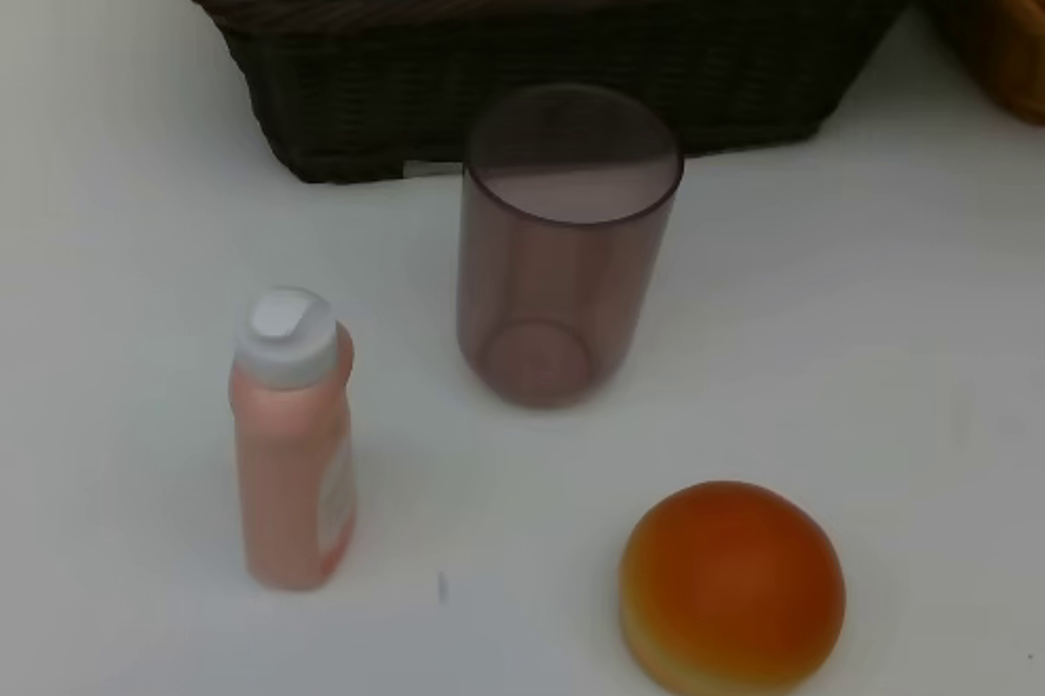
Q1. What's the grasp width for the pink bottle, in centimeters? Return JSON.
A1. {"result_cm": 3.5}

Q2. Depth estimate for the pink bottle, please. (in centimeters) Return JSON.
A2. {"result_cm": 35.2}

Q3. Where along the depth axis is the dark basket, counting from the camera, in centimeters? Return JSON.
A3. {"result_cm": 48.4}

